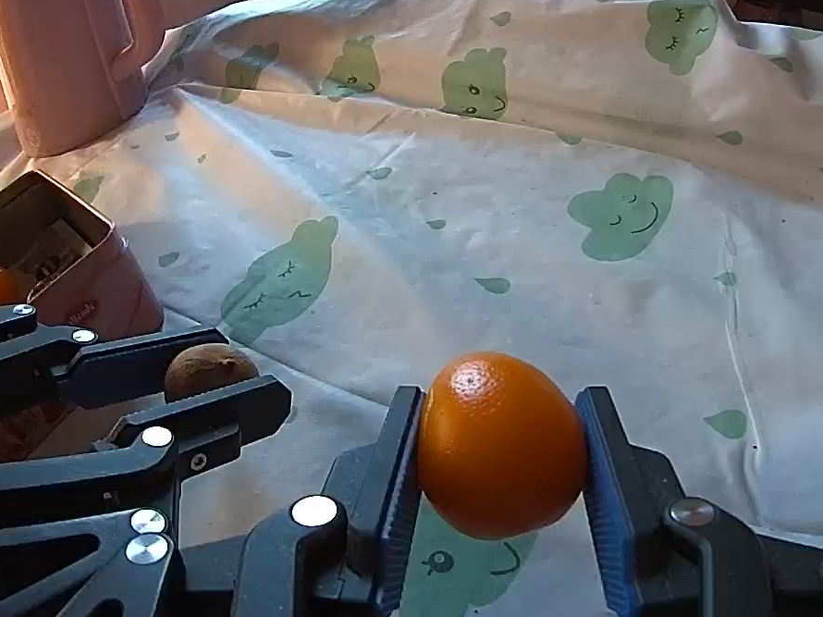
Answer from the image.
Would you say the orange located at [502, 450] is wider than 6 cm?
No.
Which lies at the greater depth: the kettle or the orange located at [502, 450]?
kettle
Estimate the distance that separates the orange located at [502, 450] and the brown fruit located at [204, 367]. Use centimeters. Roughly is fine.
9
